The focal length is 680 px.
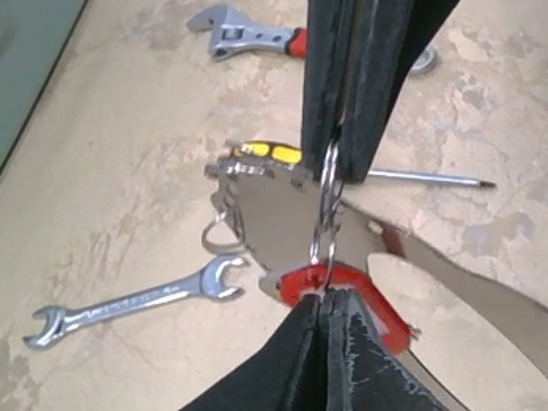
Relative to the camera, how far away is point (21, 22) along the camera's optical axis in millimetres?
666

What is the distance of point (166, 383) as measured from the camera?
0.460m

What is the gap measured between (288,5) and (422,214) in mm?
288

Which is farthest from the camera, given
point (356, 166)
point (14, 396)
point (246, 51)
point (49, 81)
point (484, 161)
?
point (49, 81)

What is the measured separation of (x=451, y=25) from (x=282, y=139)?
17.4cm

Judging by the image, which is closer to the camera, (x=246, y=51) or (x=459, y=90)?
(x=459, y=90)

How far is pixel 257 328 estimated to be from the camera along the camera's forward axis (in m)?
0.459

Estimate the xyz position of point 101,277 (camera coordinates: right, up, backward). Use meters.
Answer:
(-0.128, -0.055, -0.535)

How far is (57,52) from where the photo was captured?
0.723 metres

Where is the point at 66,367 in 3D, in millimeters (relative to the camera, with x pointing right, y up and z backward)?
(-142, -113, -498)

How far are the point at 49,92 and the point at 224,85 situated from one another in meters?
0.196

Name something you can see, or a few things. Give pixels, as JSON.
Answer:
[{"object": "keys", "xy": [241, 197]}, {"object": "keyring", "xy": [326, 219]}, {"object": "red tag", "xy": [295, 279]}]

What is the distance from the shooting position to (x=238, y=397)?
0.298 ft

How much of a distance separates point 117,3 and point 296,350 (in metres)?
0.710

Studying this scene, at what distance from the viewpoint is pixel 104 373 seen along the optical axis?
1.585 feet

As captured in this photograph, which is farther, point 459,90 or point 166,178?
point 166,178

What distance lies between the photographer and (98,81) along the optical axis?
683 millimetres

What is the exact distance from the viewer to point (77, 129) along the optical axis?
650 millimetres
